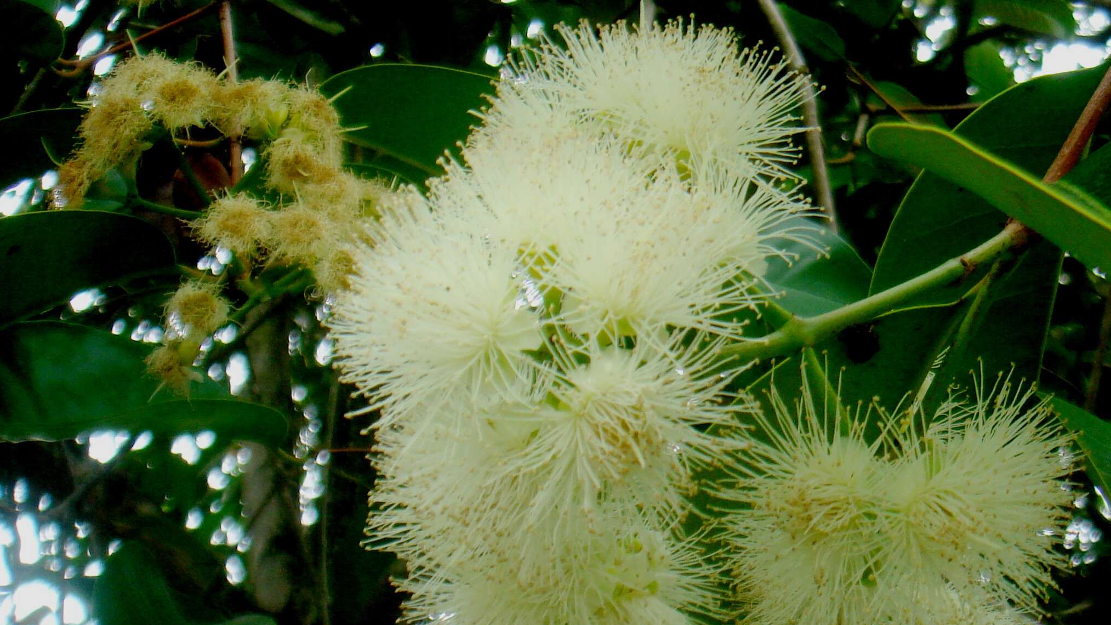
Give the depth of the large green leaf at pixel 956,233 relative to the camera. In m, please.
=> about 0.188 metres
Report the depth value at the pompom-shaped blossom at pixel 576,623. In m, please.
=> about 0.169 metres
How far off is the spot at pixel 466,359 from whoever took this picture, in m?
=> about 0.161 metres
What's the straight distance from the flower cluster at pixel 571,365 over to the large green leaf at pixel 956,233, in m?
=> about 0.065 metres
